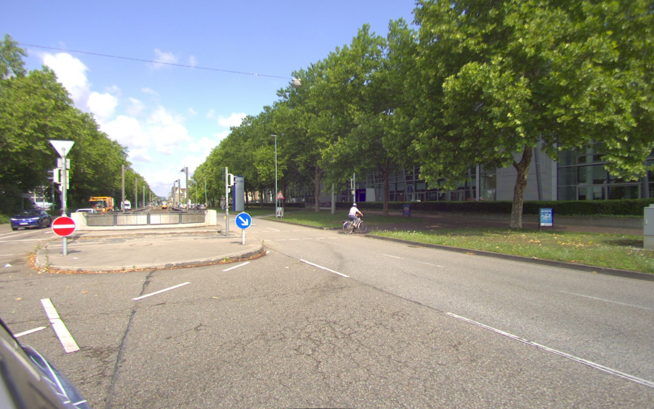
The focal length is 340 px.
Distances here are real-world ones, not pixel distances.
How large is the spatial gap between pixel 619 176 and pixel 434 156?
105ft

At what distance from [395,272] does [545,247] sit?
8.64 meters

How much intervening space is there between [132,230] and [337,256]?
1242 centimetres

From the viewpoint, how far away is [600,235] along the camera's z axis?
67.0 feet

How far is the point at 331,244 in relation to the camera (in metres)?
16.6

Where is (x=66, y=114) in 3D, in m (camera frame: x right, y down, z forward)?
(-21.93, -7.45, 29.17)

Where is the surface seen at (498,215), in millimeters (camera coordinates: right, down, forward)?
(14820, 1019, 28583)

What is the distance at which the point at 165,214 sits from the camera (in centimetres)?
1922

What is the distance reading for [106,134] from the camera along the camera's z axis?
223 ft

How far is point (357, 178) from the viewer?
27173 mm

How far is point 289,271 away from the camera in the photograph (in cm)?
966

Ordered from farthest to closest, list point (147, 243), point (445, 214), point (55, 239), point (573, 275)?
1. point (445, 214)
2. point (55, 239)
3. point (147, 243)
4. point (573, 275)

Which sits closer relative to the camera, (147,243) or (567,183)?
(147,243)

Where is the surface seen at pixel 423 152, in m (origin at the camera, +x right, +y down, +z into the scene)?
(5.49, -2.67, 18.40)

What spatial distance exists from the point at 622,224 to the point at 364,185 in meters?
16.4

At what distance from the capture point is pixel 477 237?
749 inches

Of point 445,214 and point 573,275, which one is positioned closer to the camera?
point 573,275

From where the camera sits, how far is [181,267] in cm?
918

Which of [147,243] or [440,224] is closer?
[147,243]

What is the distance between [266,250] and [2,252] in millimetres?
10007

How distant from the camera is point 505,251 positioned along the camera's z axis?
13.4 m

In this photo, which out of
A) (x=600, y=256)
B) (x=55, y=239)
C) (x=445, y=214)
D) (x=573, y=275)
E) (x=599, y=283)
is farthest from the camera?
(x=445, y=214)

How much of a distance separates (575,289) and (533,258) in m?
3.87
